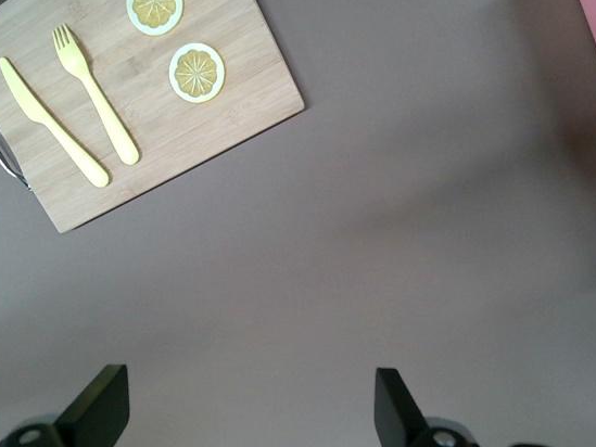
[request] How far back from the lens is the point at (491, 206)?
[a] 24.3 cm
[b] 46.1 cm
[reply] b
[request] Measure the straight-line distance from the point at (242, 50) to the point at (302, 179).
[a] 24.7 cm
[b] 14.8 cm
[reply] b
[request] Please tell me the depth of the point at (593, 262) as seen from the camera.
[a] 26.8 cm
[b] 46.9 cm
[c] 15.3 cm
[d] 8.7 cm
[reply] b
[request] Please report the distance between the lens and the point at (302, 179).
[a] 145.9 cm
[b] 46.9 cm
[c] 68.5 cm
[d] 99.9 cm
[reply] b
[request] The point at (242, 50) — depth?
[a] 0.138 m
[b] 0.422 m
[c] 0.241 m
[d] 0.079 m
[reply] b
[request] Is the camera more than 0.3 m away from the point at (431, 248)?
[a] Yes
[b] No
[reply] a
